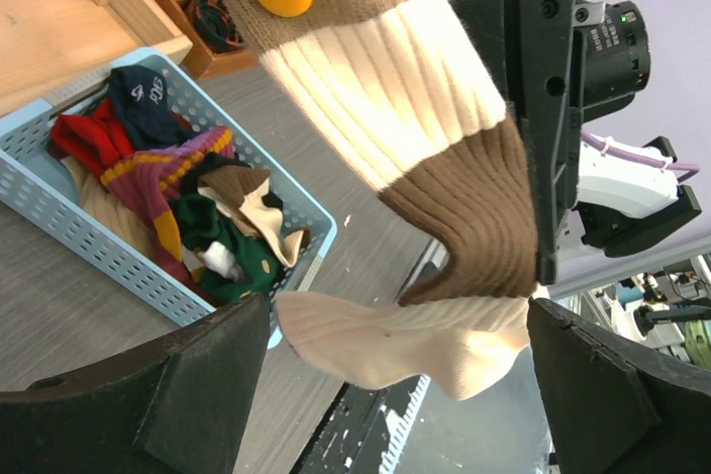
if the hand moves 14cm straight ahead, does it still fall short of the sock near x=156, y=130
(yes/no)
yes

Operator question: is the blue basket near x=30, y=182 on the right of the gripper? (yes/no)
no

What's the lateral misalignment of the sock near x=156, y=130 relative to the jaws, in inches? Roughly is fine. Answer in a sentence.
The sideways correction needed to align the end effector with the sock near x=156, y=130 is 10in to the left.

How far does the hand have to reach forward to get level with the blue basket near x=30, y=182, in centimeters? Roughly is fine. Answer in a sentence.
The approach-axis offset between the TCP and the blue basket near x=30, y=182 is 18cm.

